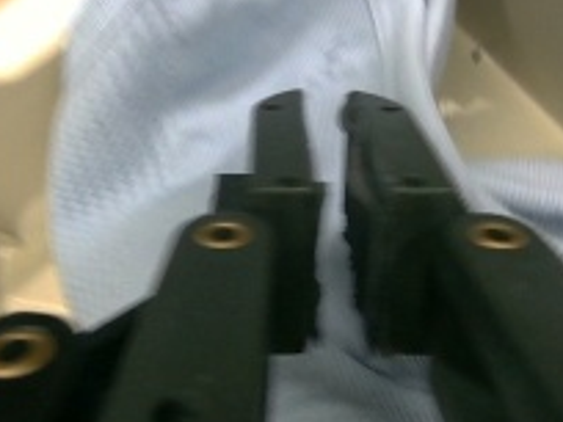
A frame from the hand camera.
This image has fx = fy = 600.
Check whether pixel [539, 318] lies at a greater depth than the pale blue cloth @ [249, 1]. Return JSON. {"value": false}
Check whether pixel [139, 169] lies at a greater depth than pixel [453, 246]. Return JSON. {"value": true}
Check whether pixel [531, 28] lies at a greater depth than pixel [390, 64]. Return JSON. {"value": true}
